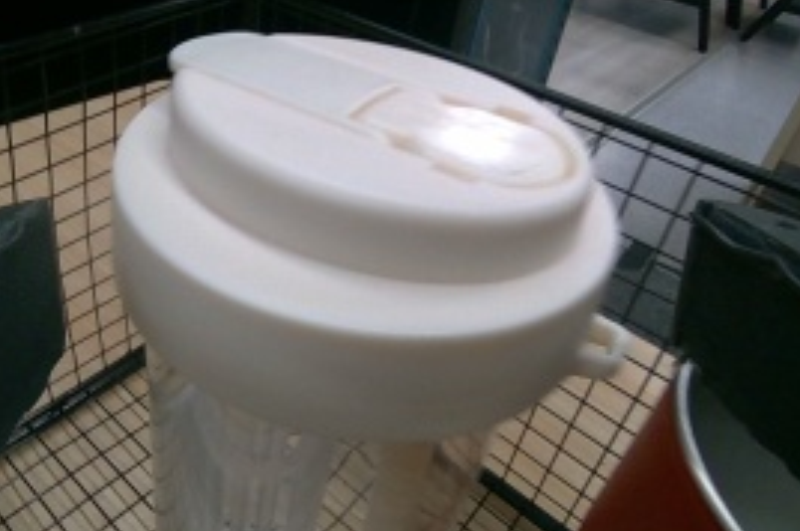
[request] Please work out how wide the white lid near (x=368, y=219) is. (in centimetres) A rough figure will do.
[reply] 7 cm.
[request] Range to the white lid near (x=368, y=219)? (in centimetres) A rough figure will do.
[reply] 8 cm.
